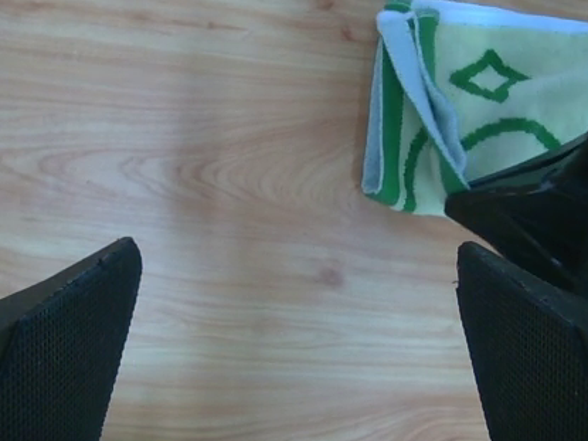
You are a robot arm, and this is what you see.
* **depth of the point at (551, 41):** 31.2 centimeters.
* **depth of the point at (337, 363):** 33.6 centimeters.
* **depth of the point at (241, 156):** 31.0 centimeters.
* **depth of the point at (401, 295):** 33.5 centimeters.
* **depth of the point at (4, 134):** 29.2 centimeters.
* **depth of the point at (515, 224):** 23.8 centimeters.
